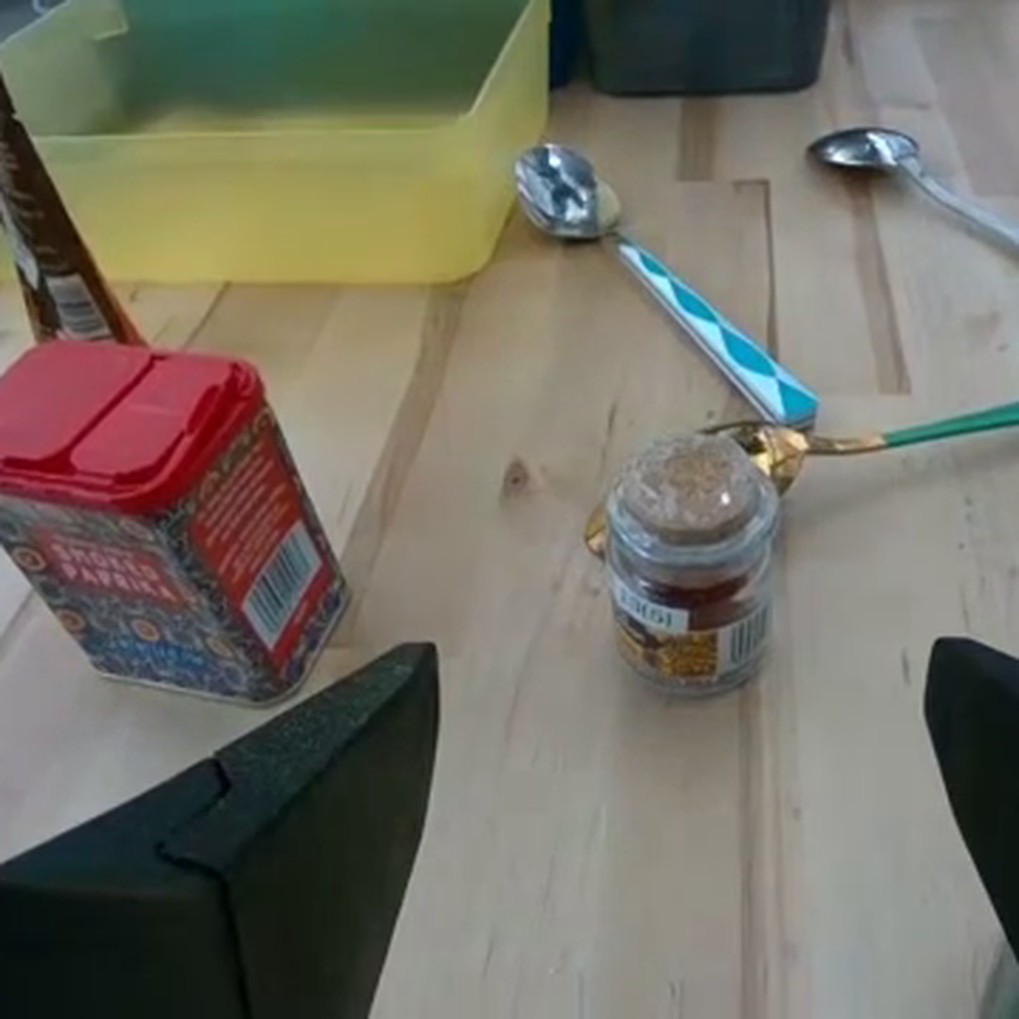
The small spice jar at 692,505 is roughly 0.037 metres across.
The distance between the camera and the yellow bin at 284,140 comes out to 0.335 metres.
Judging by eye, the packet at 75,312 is 0.300 metres from the camera.
